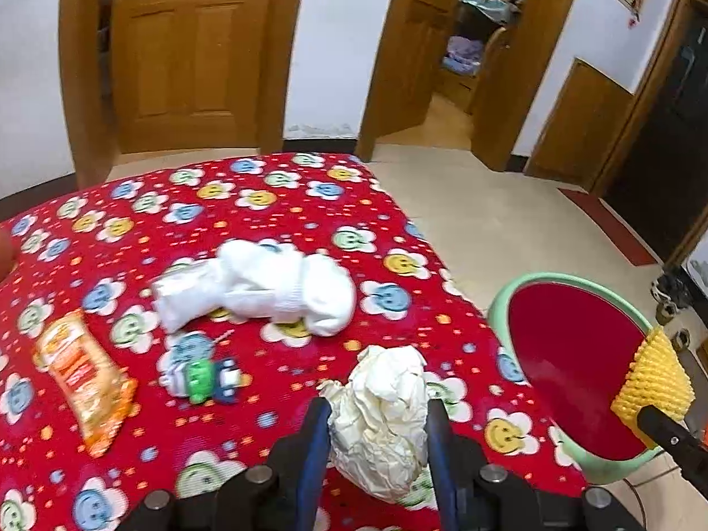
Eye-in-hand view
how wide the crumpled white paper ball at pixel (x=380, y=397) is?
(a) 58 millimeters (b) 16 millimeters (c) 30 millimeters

c

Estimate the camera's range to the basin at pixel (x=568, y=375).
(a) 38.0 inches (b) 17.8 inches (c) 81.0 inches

b

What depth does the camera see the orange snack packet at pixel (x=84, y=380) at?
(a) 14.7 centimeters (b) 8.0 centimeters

a

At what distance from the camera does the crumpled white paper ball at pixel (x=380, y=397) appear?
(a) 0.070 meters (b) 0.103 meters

b

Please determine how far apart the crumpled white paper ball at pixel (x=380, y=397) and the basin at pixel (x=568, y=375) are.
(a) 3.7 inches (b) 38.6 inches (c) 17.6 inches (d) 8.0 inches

c

